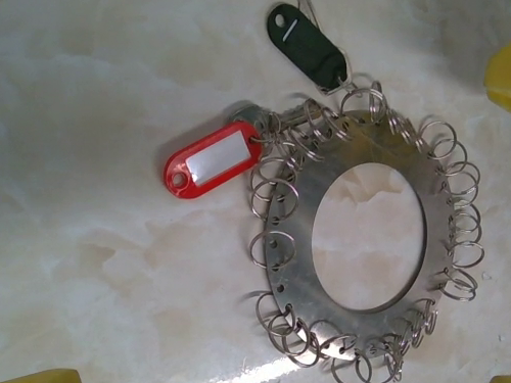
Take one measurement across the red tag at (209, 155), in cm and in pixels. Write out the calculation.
Real span ≈ 2.1 cm
Opposite edges: (201, 140), (224, 182)
Span in the image = √((224 - 201)² + (182 - 140)²) = 48 px
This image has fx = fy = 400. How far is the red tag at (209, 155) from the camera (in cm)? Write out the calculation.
Depth = focal length · real span / span in the image = 400 · 2.1 / 48 = 17.5 cm
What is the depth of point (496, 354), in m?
0.30
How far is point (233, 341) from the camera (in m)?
0.20
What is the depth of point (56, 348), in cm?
15.8
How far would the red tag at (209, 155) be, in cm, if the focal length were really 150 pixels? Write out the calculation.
Depth = focal length · real span / span in the image = 150 · 2.1 / 48 = 6.6 cm
